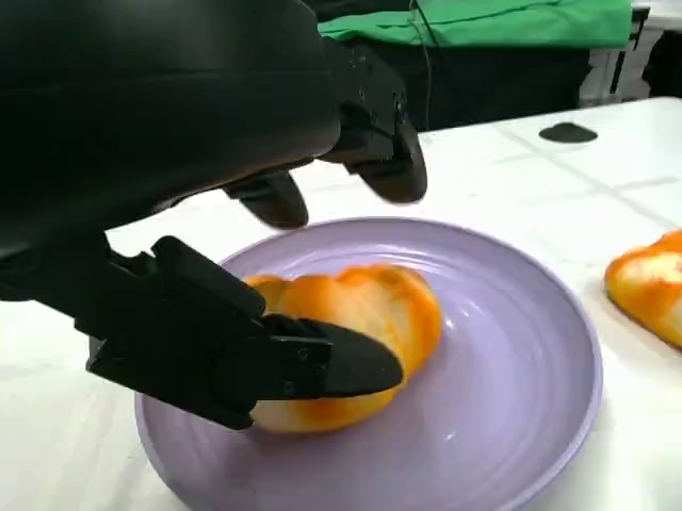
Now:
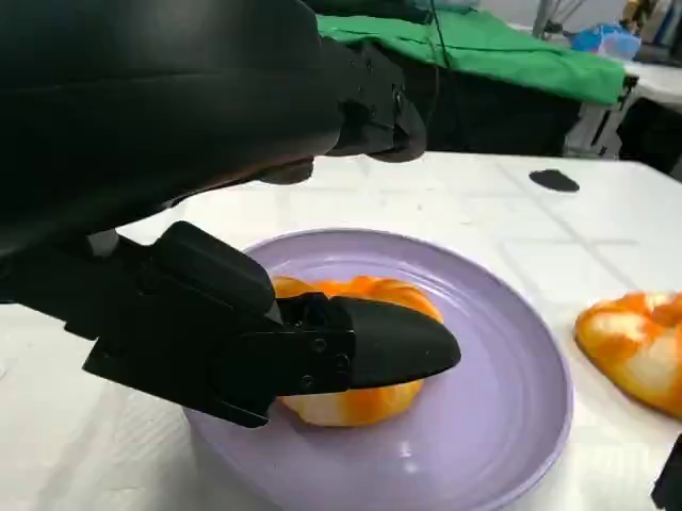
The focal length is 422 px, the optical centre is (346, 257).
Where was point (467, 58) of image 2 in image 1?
[455, 30]
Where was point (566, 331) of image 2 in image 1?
[595, 289]
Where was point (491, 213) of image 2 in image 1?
[499, 179]
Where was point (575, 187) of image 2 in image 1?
[593, 136]
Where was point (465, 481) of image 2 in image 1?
[480, 476]
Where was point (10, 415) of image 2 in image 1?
out of view
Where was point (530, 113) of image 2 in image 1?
[535, 73]
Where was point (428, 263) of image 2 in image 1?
[425, 239]
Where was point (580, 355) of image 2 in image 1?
[614, 311]
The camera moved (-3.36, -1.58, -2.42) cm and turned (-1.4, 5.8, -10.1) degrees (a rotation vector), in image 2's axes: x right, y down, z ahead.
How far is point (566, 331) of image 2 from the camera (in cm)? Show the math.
Match in image 1: (595, 289)
Lens distortion: small
Without the rotation = (595, 289) rotated by (1.4, -5.8, 10.1) degrees = (532, 315)
Disparity in x = 532 - 566 = -34 px
Pixels from centre = 532 - 346 = 186 px
Depth = (focal length × move right - pixels from centre × move ahead) / disparity = (422 × (-3.36) - 186 × (-2.42)) / (-34) = (-1417.92 - (-450.12)) / (-34) = -967.8 / (-34) = 28.5 cm
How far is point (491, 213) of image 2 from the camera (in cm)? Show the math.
Match in image 1: (499, 179)
Lens distortion: small
Without the rotation = (499, 179) rotated by (1.4, -5.8, 10.1) degrees = (465, 195)
Disparity in x = 465 - 491 = -26 px
Pixels from centre = 465 - 346 = 119 px
Depth = (focal length × move right - pixels from centre × move ahead) / disparity = (422 × (-3.36) - 119 × (-2.42)) / (-26) = (-1417.92 - (-287.98)) / (-26) = -1129.94 / (-26) = 43.5 cm
